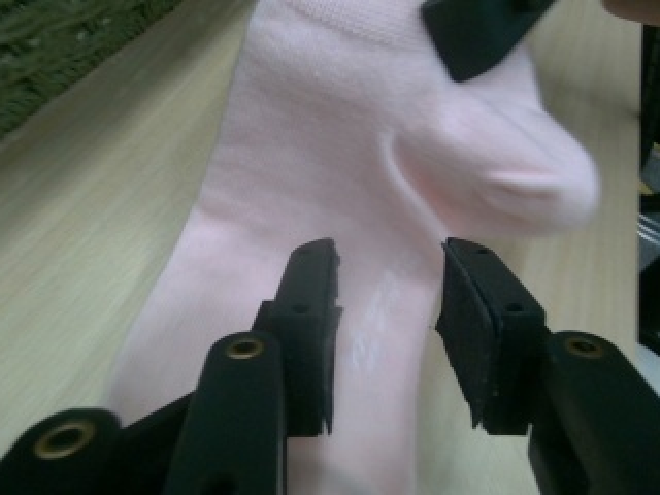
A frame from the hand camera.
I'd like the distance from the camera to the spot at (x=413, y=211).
about 0.121 m
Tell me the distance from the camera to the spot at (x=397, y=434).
about 0.109 m
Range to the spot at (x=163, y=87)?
about 0.168 m
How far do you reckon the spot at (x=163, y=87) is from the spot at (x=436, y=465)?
about 0.158 m
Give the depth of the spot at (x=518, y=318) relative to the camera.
about 0.070 m
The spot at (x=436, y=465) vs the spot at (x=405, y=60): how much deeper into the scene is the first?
about 0.022 m
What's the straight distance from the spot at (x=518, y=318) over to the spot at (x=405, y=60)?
about 0.066 m
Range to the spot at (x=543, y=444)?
about 0.069 m
